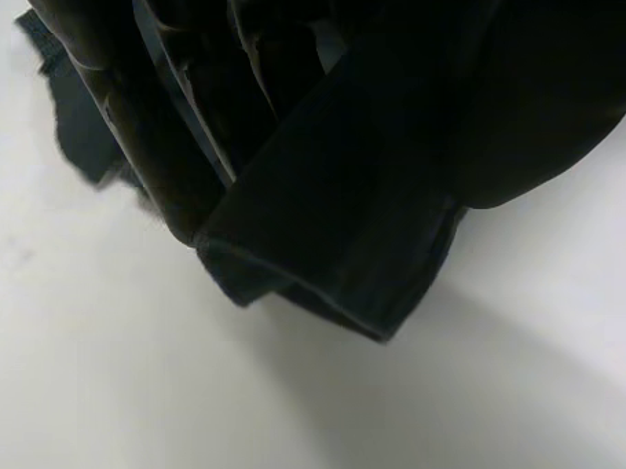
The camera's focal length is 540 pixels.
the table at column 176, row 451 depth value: 8.6in
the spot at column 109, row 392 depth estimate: 9.6in
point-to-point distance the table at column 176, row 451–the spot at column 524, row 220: 6.6in
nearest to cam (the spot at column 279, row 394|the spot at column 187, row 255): the spot at column 279, row 394
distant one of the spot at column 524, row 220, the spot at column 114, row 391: the spot at column 114, row 391
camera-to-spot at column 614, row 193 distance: 8.0in
